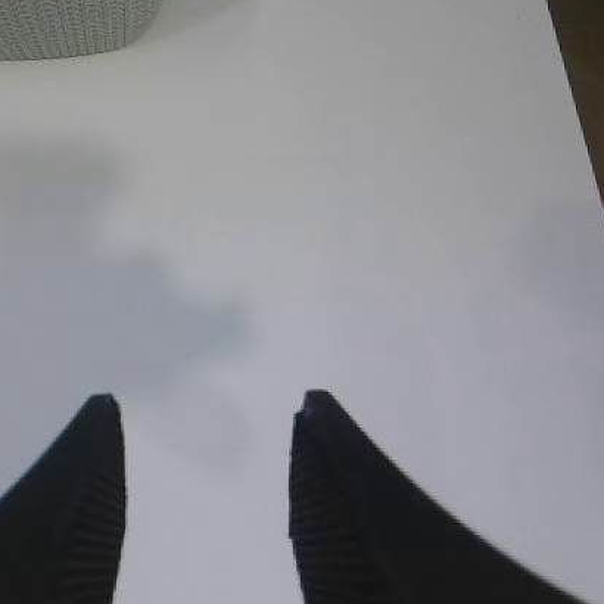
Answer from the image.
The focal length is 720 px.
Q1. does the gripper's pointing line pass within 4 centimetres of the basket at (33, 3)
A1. no

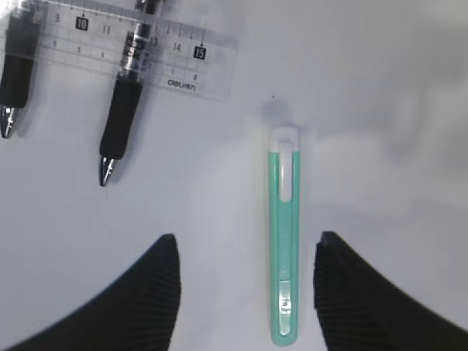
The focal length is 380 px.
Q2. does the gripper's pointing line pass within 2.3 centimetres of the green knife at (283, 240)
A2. no

